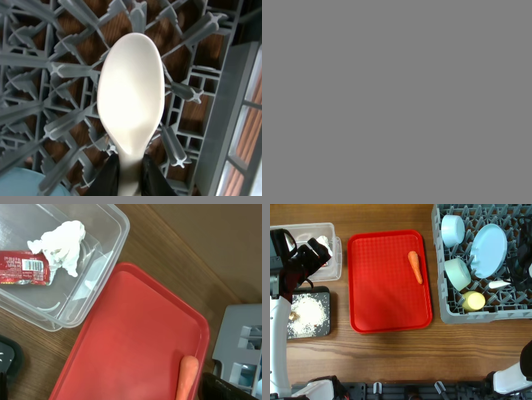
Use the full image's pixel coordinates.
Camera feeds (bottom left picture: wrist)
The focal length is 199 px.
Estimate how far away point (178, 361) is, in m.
0.439
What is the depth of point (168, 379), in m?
0.421
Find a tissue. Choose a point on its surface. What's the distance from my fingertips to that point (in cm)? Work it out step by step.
Where the fingertips would meet: pixel (102, 382), depth ≈ 9.5 cm
Tissue: pixel (58, 245), depth ≈ 29.9 cm
Ahead = object depth - fingertip depth = 29.9 - 9.5 = 20.4 cm
Right of the fingertips ≈ -6.8 cm
Down from the fingertips ≈ -13.6 cm
Distance = √(ahead² + right² + down²) = √(20.4² + (-6.8)² + (-13.6)²) = 25.4 cm
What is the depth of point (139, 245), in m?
0.422
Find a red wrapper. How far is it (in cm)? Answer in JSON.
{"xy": [1, 263], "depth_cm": 27.5}
